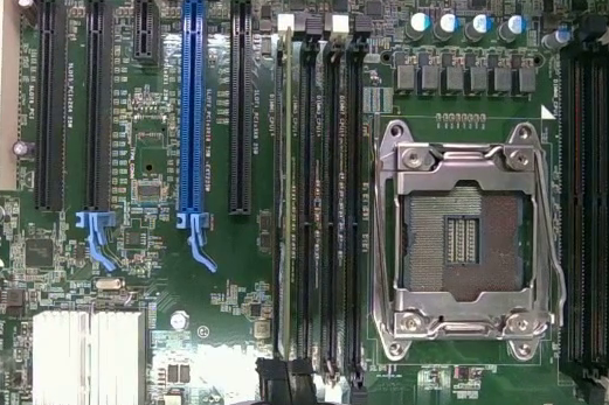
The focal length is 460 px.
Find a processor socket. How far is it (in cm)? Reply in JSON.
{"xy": [468, 236], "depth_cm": 19.7}
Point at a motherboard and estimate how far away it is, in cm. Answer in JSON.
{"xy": [234, 142], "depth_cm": 19.7}
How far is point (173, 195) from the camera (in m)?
0.200
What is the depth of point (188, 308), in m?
0.199
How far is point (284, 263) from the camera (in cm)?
19.7
